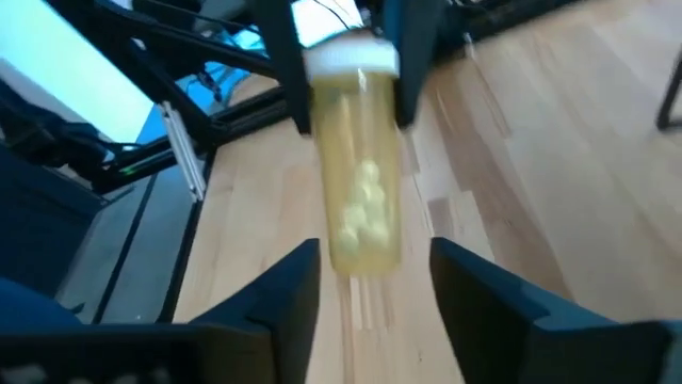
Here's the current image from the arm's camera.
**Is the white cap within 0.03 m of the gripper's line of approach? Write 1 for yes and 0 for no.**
0

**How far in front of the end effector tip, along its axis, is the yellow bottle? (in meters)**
0.025 m

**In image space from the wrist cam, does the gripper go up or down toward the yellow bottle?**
Up

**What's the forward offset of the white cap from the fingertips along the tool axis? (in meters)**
0.025 m

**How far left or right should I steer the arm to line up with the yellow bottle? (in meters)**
0.002 m to the left

